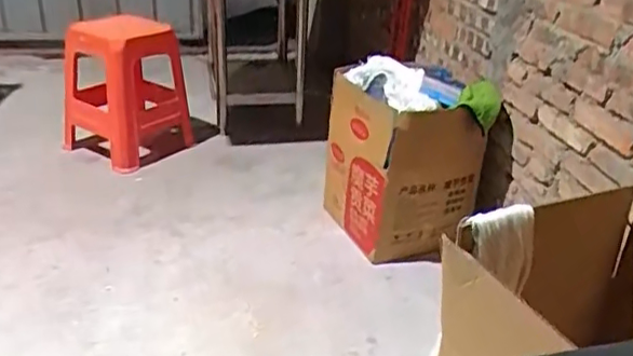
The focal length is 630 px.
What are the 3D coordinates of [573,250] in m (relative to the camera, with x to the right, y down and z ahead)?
(0.472, 0.134, 1.152)

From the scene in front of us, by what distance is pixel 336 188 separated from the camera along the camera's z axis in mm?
1885

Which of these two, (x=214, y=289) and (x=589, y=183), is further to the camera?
(x=214, y=289)

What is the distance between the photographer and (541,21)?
1.567 m

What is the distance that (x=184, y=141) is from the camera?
2.435 m

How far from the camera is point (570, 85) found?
1492mm

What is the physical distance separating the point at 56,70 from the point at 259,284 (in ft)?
4.997

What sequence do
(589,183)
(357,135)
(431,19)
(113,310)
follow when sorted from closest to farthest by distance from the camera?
(589,183), (113,310), (357,135), (431,19)

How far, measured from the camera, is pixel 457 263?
0.892 metres

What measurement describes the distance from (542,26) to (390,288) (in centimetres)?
78.4

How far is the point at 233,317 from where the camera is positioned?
1.558 meters

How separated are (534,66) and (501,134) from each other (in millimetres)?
222

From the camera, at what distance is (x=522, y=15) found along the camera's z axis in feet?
5.421

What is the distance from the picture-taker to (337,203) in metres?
1.909

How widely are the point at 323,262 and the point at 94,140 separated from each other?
1095 millimetres

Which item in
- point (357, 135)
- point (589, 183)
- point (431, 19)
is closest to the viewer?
point (589, 183)

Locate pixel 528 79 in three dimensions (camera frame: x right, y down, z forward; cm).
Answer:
(56.1, -26.1, 165.6)

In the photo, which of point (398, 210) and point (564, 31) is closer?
point (564, 31)

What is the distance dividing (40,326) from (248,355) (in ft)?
1.788

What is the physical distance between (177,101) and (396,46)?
39.37 inches

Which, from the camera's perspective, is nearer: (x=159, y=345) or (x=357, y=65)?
(x=159, y=345)

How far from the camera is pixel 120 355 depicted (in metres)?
1.465

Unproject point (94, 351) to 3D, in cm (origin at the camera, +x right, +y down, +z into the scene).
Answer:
(-52.6, 41.1, 148.3)
